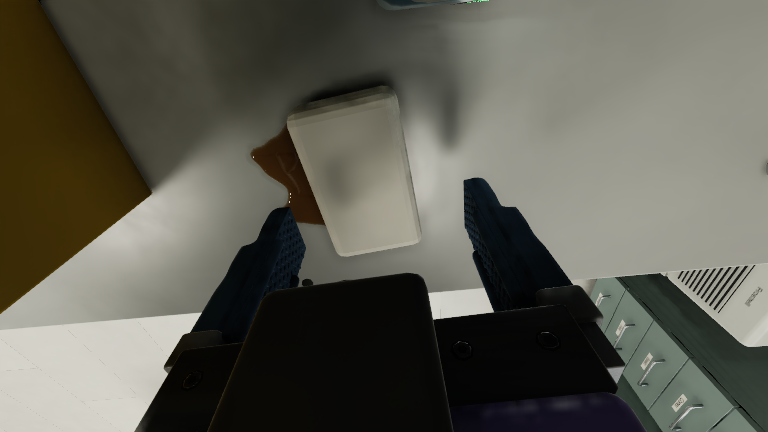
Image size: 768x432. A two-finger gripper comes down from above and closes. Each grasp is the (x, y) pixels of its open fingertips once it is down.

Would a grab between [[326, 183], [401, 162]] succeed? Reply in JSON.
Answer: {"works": false, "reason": "too_narrow"}

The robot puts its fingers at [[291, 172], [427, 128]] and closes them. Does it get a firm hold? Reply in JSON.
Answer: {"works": true}

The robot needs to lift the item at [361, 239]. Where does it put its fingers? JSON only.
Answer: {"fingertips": [[301, 186], [426, 159]]}

